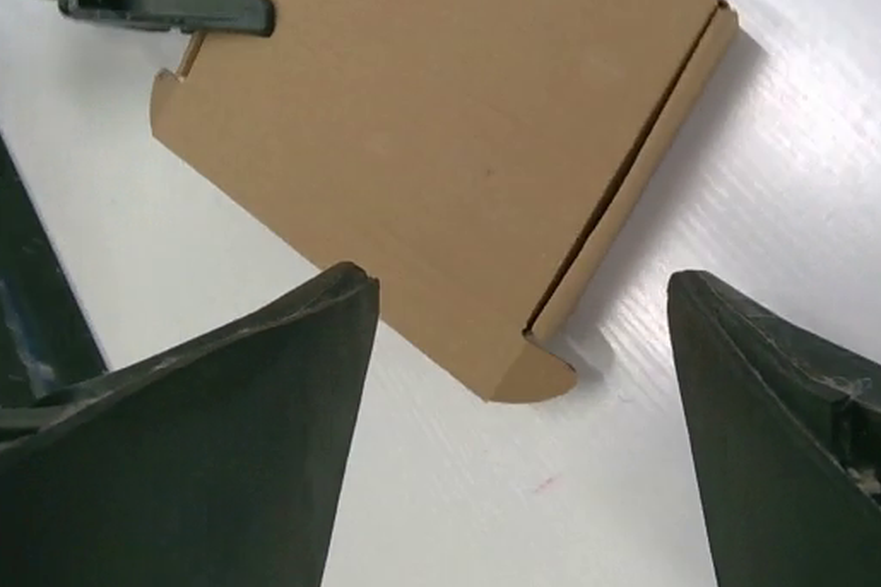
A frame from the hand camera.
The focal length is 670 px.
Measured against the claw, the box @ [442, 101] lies left.
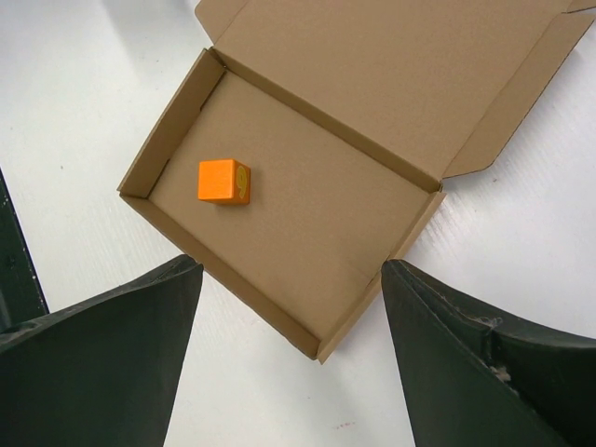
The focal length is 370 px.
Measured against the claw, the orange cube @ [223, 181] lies left.
